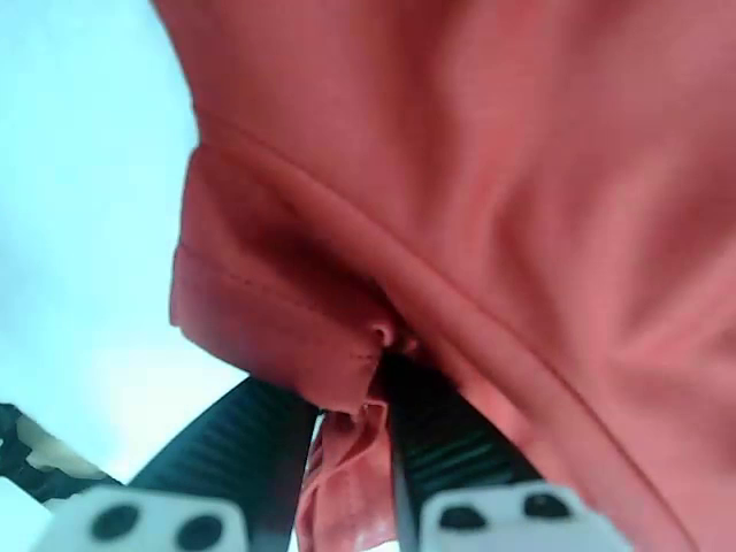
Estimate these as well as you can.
Does pixel (x=212, y=151) lie beyond 200 millimeters of the camera? Yes or no?
No
Does pixel (x=306, y=40) lie beyond 60 millimeters of the camera? Yes or no?
Yes
Does pixel (x=405, y=280) lie beyond 200 millimeters of the camera? Yes or no?
No
Does pixel (x=330, y=397) lie beyond 50 millimeters of the camera? Yes or no?
Yes
